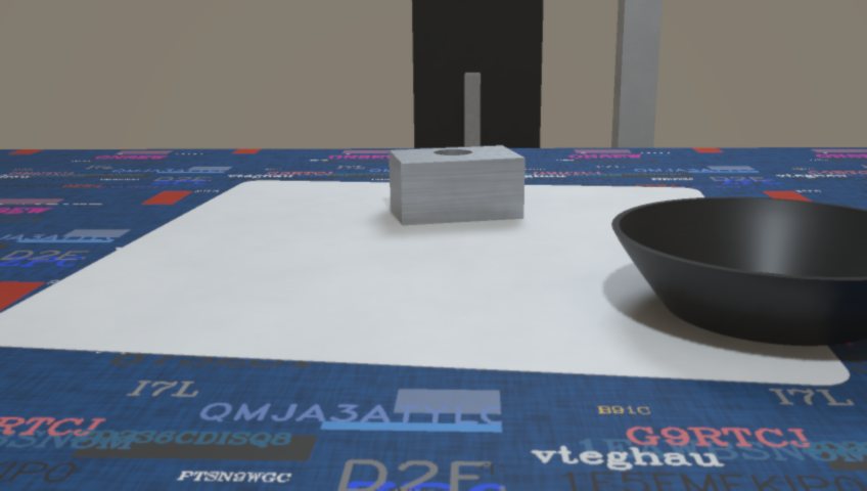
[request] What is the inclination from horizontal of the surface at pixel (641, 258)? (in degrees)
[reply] 57
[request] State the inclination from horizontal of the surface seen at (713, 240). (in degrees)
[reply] 54
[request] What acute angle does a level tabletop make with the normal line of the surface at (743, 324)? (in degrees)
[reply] 37
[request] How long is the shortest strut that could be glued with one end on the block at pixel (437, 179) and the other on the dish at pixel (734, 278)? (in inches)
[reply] 4.5
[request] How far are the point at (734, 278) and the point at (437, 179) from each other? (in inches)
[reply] 8.8
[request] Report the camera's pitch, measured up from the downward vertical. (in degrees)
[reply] 75
